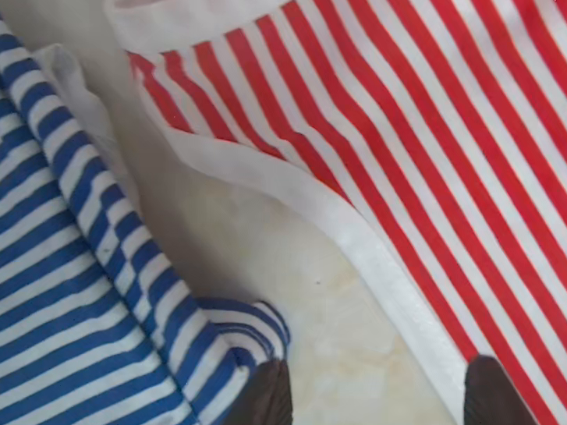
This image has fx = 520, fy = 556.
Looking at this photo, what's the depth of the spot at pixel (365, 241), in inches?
6.5 in

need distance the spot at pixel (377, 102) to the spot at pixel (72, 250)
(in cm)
10.4 cm

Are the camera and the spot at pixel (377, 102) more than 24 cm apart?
no

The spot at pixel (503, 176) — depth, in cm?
14.4 cm

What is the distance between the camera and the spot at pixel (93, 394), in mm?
192 mm

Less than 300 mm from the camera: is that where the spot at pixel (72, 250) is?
yes

